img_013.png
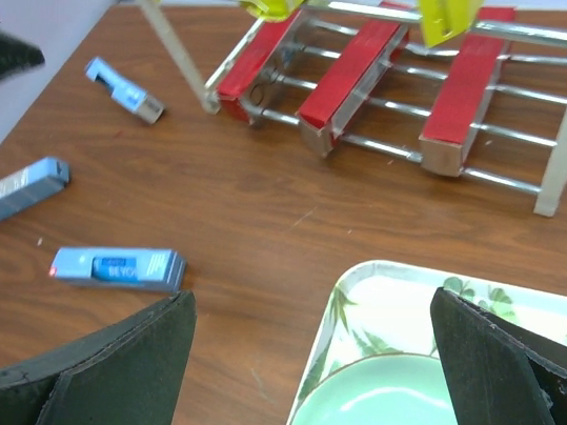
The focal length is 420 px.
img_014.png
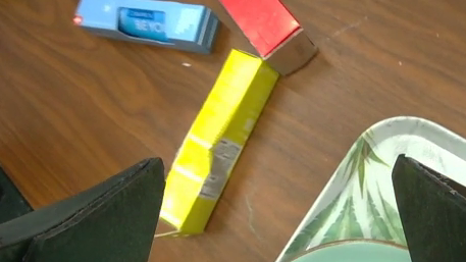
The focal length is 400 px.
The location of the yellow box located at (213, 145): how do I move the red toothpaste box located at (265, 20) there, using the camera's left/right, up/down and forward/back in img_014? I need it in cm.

left: 4.3, down: 10.2 and forward: 0.2

